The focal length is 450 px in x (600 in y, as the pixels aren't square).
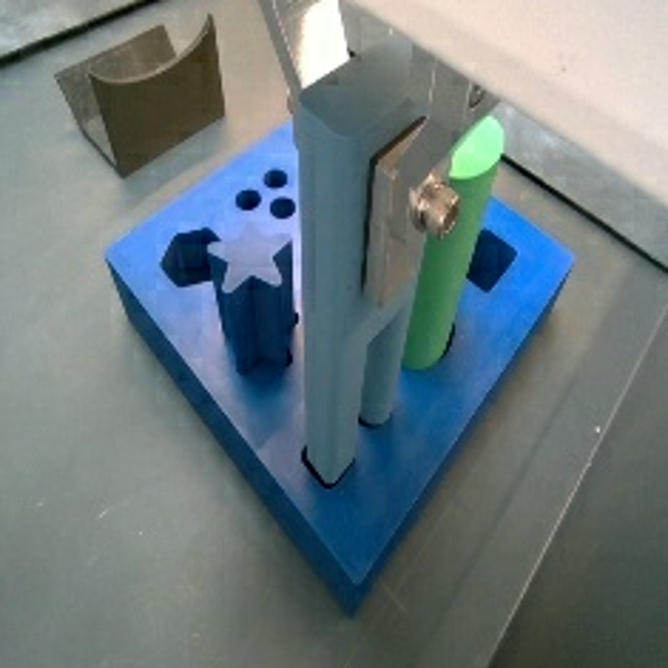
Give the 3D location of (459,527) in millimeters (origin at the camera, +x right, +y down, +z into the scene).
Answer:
(74, 86, 264)

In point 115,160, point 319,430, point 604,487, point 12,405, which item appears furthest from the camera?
point 115,160

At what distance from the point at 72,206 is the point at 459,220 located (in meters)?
0.349

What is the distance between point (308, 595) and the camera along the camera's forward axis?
9.57 inches

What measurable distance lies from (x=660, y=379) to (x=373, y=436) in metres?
0.195

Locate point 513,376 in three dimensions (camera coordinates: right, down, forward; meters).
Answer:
(0.127, 0.023, 0.317)

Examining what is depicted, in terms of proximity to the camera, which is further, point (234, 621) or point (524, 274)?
point (524, 274)

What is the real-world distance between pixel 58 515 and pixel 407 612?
0.678 feet

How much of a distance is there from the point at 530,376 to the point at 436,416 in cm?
11.3

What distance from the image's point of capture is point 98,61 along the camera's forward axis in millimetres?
442

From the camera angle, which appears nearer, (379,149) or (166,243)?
(379,149)

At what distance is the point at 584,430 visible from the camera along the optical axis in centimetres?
29.8

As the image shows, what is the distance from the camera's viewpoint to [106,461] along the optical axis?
0.276 m

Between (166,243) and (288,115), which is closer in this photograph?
(166,243)

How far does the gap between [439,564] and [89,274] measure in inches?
11.98

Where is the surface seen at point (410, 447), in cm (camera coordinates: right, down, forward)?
(4.0, 4.5, 23.3)

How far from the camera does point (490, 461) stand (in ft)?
0.934

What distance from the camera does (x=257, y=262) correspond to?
0.222m

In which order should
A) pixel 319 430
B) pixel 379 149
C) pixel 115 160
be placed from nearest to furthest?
1. pixel 379 149
2. pixel 319 430
3. pixel 115 160

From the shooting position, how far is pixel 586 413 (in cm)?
30.4

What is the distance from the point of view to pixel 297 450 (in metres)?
0.230

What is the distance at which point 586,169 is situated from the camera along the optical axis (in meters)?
0.406
